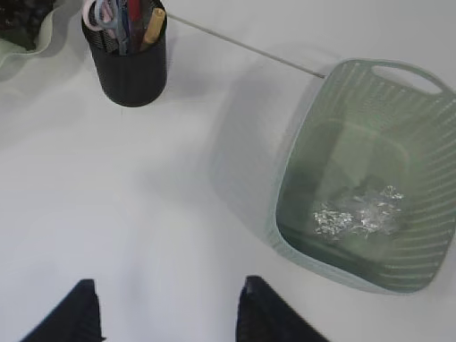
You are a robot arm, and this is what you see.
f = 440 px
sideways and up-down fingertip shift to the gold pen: 0.00 meters left, then 0.06 meters up
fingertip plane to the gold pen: 0.34 meters
